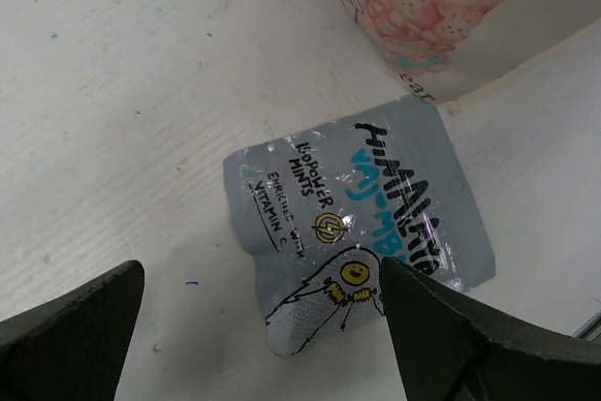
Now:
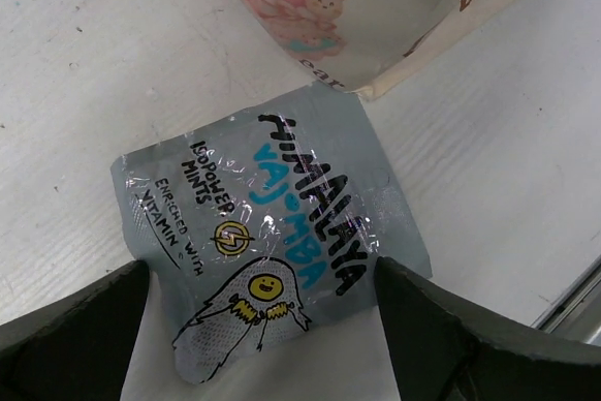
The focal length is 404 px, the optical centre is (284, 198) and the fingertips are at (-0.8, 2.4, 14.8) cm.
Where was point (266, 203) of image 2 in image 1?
[360, 199]
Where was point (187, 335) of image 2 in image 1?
[283, 311]
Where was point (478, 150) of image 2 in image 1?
[545, 164]
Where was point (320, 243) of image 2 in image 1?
[402, 238]
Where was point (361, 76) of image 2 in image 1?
[454, 92]
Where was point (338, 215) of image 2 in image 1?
[418, 215]
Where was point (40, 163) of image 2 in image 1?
[167, 147]
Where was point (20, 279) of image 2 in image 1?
[142, 245]
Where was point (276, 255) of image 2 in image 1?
[365, 246]
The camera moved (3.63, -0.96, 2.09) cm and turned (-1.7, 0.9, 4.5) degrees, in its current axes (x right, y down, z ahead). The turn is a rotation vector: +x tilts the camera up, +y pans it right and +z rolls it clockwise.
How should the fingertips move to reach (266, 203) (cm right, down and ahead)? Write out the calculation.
In image 1: (360, 199)
Lens distortion: small
Without the rotation = (360, 199) rotated by (1.7, -0.9, -4.5) degrees = (353, 181)
Disparity in x = 353 - 266 = 87 px
Pixels from centre = 353 - 284 = 69 px
Depth = (focal length * move right - pixels from centre * move ahead) / disparity = (404 * 3.63 - 69 * 2.09) / 87 = (1466.52 - 144.21) / 87 = 1322.31 / 87 = 15.2 cm
Right of the camera = (x - centre x) * depth / focal length = (266 - 284) * 15.2 / 404 = -0.7 cm
Down from the camera = (y - centre y) * depth / focal length = (203 - 198) * 15.2 / 404 = 0.2 cm
Offset = (right, down, depth) - fingertips = (-0.7, 0.2, 15.2) - (-0.8, 2.4, 14.8) = (0.1, -2.2, 0.4) cm
Between the fingers? no
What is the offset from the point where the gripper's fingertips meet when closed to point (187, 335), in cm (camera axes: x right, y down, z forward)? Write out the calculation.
In image 1: (283, 311)
Lens distortion: small
Without the rotation = (283, 311) rotated by (1.7, -0.9, -4.5) degrees = (285, 298)
Disparity in x = 285 - 187 = 98 px
Pixels from centre = 285 - 284 = 1 px
Depth = (focal length * move right - pixels from centre * move ahead) / disparity = (404 * 3.63 - 1 * 2.09) / 98 = (1466.52 - 2.09) / 98 = 1464.43 / 98 = 14.9 cm
Right of the camera = (x - centre x) * depth / focal length = (187 - 284) * 14.9 / 404 = -3.6 cm
Down from the camera = (y - centre y) * depth / focal length = (335 - 198) * 14.9 / 404 = 5.1 cm
Offset = (right, down, depth) - fingertips = (-3.6, 5.1, 14.9) - (-0.8, 2.4, 14.8) = (-2.8, 2.7, 0.1) cm
Between the fingers? no
